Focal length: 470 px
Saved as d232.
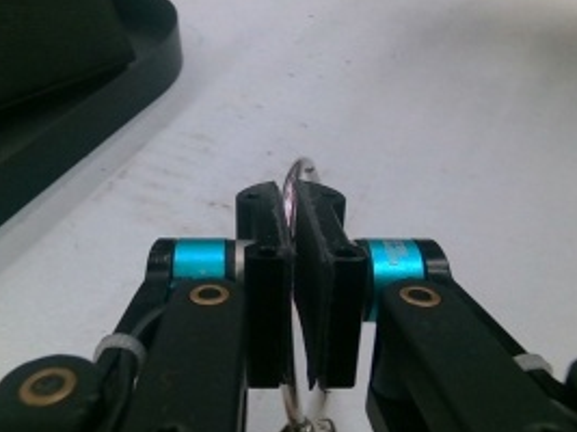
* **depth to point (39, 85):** 27.1 cm.
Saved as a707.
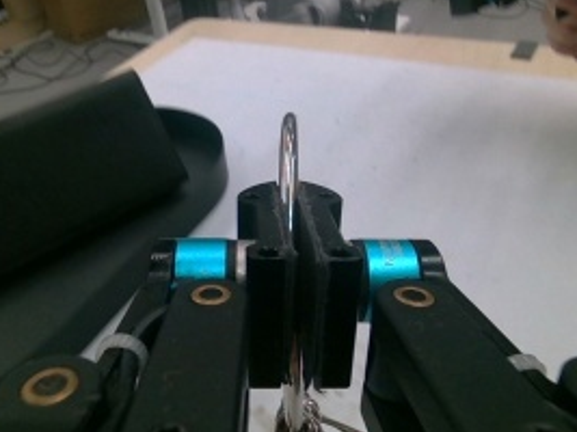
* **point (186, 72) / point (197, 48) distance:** 6.6 cm.
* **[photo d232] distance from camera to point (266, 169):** 24.8 cm.
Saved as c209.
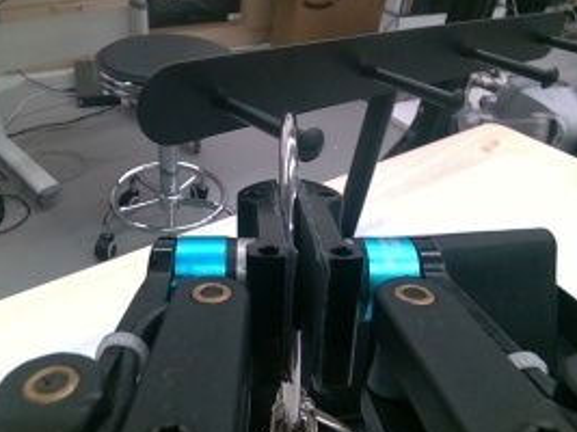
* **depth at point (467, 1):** 117.8 cm.
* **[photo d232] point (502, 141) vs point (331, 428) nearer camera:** Point (331, 428).
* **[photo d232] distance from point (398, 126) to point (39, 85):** 21.6 cm.
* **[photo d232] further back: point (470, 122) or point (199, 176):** Point (470, 122).
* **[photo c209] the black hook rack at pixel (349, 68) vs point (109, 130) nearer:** The black hook rack at pixel (349, 68).
